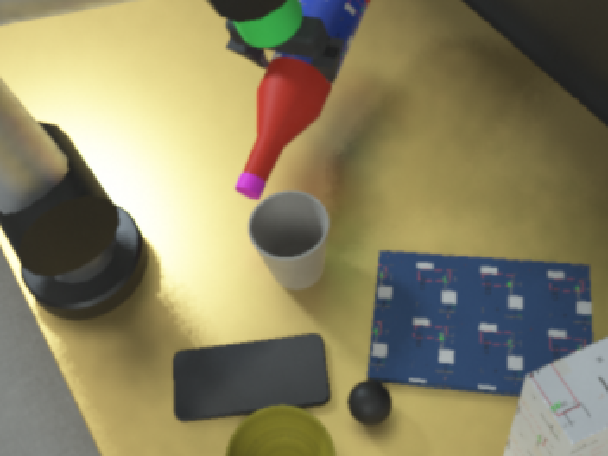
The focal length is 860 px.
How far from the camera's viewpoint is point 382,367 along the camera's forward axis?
875mm

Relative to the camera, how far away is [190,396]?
88.0 centimetres

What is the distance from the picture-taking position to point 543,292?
90.0 centimetres

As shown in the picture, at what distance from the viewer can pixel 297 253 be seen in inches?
37.79

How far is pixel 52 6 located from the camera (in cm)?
65.7

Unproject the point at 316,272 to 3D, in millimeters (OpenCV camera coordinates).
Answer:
(13, 46, 920)

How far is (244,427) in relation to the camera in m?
0.828

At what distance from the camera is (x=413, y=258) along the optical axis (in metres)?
0.935

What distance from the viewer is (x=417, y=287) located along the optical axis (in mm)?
917

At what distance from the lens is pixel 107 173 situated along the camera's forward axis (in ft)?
3.446
